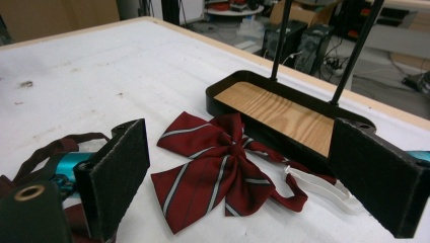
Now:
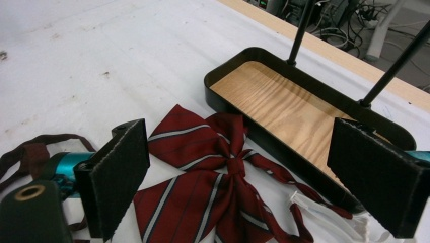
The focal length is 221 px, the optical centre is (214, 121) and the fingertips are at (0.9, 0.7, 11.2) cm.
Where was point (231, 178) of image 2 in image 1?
[235, 158]
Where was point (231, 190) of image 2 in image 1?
[236, 168]
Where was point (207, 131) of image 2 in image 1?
[211, 128]
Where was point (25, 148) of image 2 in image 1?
[60, 141]
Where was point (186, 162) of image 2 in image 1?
[194, 152]
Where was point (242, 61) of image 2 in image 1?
[234, 81]
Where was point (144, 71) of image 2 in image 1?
[153, 92]
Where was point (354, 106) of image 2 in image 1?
[327, 107]
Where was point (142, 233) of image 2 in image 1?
[161, 206]
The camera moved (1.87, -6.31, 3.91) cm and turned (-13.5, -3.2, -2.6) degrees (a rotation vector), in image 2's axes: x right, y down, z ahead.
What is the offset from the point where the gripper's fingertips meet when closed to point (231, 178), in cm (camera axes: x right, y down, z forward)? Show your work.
In image 1: (235, 158)
Lens distortion: small
With the camera's turn undone = (235, 158) rotated by (13.5, 3.2, 2.6) degrees = (247, 107)
Shift in y = 107 - 178 = -71 px
Pixels from centre = 107 - 121 = -14 px
Depth = (focal length * move down - pixels from centre * move ahead) / shift = (221 * (-6.31) - (-14) * 3.91) / (-71) = (-1394.51 - (-54.74)) / (-71) = -1339.77 / (-71) = 18.9 cm
Right of the camera = (x - centre x) * depth / focal length = (231 - 214) * 18.9 / 221 = 1.5 cm
Down from the camera = (y - centre y) * depth / focal length = (178 - 121) * 18.9 / 221 = 4.9 cm
Offset = (right, down, depth) - fingertips = (1.5, 4.9, 18.9) - (0.9, 0.7, 11.2) = (0.6, 4.2, 7.7) cm
Between the fingers? no
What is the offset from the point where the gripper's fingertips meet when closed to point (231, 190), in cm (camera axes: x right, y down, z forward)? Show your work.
In image 1: (236, 168)
Lens distortion: small
With the camera's turn undone = (236, 168) rotated by (13.5, 3.2, 2.6) degrees = (247, 117)
Shift in y = 117 - 190 = -73 px
Pixels from centre = 117 - 121 = -4 px
Depth = (focal length * move down - pixels from centre * move ahead) / shift = (221 * (-6.31) - (-4) * 3.91) / (-73) = (-1394.51 - (-15.64)) / (-73) = -1378.87 / (-73) = 18.9 cm
Right of the camera = (x - centre x) * depth / focal length = (231 - 214) * 18.9 / 221 = 1.5 cm
Down from the camera = (y - centre y) * depth / focal length = (190 - 121) * 18.9 / 221 = 5.9 cm
Offset = (right, down, depth) - fingertips = (1.5, 5.9, 18.9) - (0.9, 0.7, 11.2) = (0.6, 5.2, 7.7) cm
Between the fingers? no
